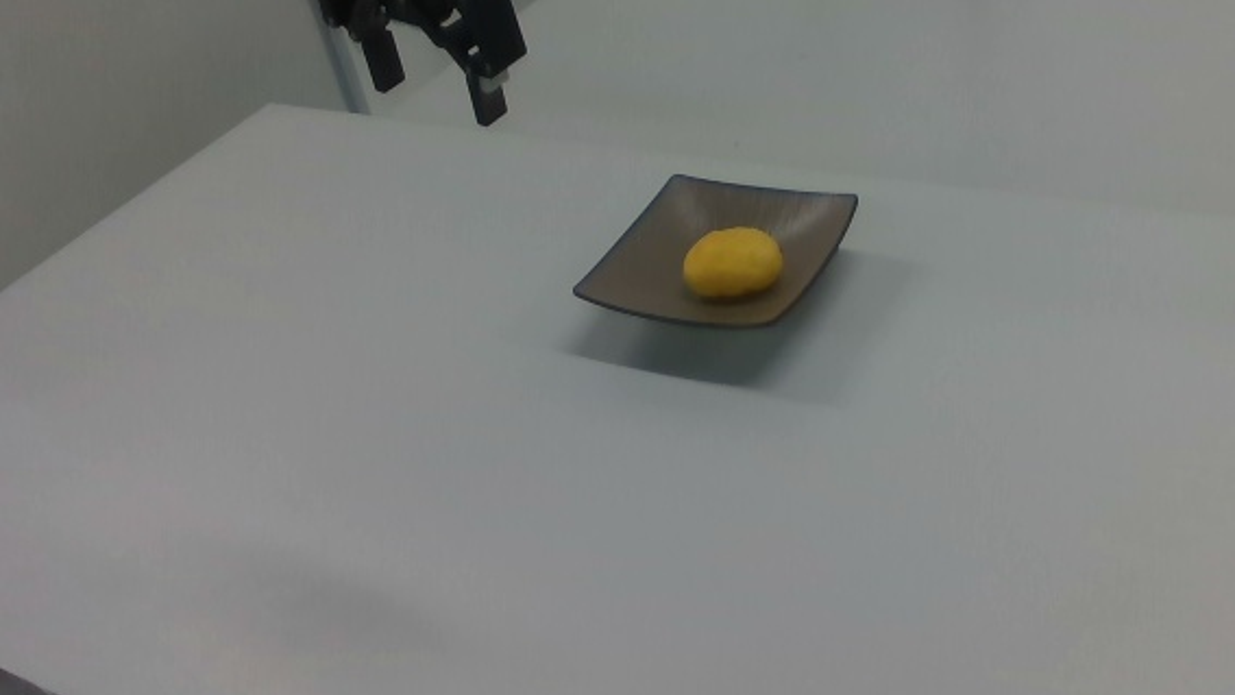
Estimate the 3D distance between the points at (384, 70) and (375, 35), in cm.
2.5
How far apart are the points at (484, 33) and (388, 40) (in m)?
0.12
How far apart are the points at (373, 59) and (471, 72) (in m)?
0.10
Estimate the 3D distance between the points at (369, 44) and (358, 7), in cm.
3.8
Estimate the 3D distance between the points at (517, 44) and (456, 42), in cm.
3.6
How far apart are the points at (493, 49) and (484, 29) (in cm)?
1.4
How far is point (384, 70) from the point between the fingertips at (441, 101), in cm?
4.6
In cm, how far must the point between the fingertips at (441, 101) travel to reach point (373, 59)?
5.2
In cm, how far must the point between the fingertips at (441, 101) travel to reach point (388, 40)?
5.5
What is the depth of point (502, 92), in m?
0.82
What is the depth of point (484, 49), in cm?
77.7
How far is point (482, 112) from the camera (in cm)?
81.8
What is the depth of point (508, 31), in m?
0.79
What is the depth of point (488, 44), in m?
0.77
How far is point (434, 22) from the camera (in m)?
0.79
